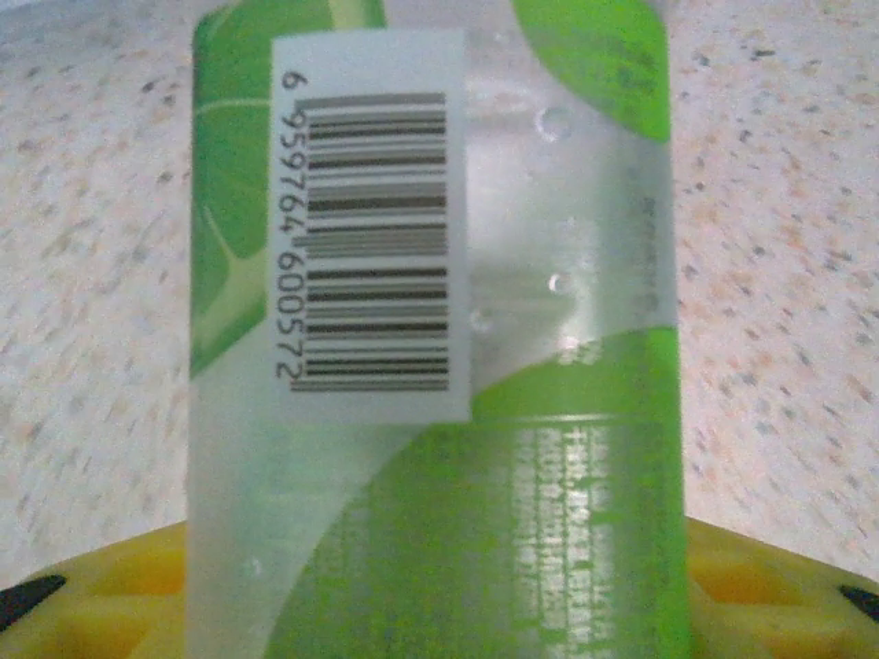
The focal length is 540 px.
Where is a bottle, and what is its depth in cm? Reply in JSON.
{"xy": [434, 449], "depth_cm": 4.4}
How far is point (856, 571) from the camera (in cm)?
12.1
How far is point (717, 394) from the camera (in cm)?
12.1
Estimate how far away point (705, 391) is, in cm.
12.1
